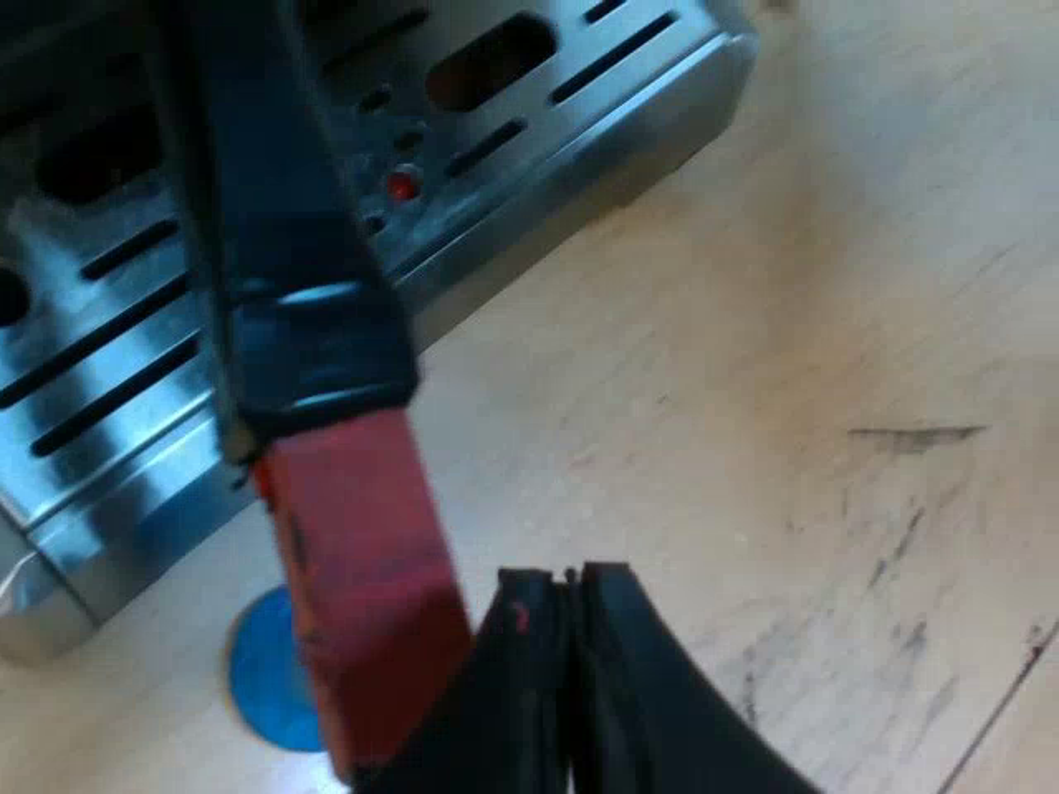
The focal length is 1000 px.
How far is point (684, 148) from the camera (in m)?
0.397
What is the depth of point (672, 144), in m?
0.382
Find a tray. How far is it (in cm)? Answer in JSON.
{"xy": [101, 333], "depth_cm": 27.0}
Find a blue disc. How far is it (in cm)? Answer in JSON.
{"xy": [267, 670], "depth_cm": 29.4}
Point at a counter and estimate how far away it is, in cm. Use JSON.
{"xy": [795, 298], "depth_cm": 41.8}
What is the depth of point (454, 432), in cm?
35.2
